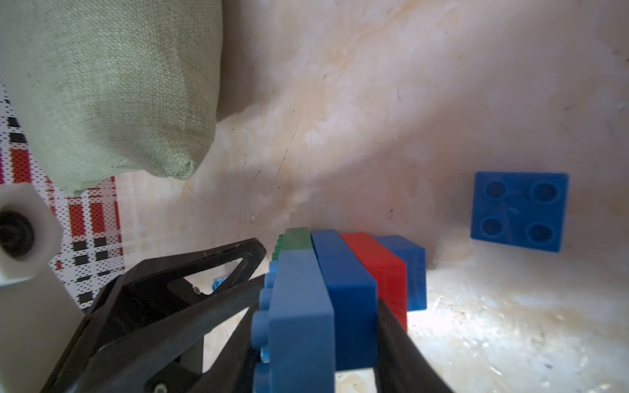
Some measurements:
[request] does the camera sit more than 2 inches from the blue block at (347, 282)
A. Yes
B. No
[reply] A
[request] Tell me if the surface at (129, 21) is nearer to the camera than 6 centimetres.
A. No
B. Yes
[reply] A
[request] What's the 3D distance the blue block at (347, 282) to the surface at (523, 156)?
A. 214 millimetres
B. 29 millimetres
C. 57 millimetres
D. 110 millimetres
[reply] D
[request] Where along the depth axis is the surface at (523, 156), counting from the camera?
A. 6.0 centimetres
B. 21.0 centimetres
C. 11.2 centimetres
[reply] C
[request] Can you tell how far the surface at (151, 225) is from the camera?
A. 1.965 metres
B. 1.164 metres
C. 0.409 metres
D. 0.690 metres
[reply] C
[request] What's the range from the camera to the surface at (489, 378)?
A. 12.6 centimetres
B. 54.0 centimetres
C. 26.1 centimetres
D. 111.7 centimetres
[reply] A
